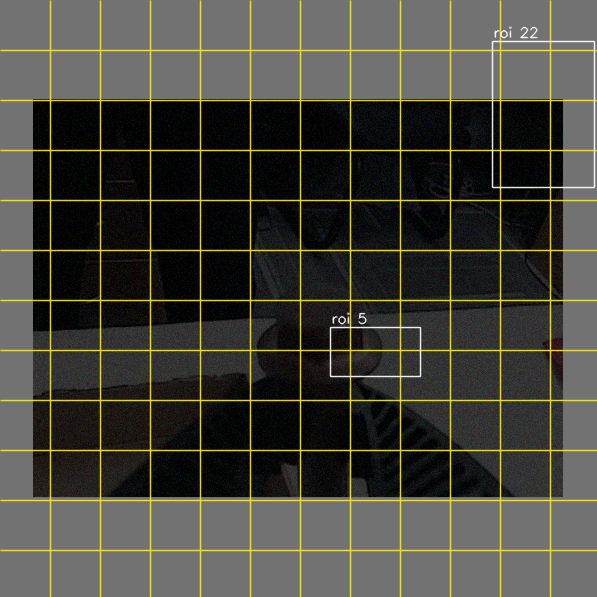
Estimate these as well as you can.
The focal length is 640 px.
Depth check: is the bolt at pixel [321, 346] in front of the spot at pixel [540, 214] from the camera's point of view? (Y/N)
Y.
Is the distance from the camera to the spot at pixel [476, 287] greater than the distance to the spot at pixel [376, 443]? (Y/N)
Y.
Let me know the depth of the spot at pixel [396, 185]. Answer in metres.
2.37
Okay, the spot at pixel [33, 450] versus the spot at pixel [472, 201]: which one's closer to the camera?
spot at pixel [33, 450]
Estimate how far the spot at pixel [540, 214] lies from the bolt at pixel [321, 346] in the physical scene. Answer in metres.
2.53
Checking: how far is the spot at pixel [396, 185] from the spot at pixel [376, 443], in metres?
2.33
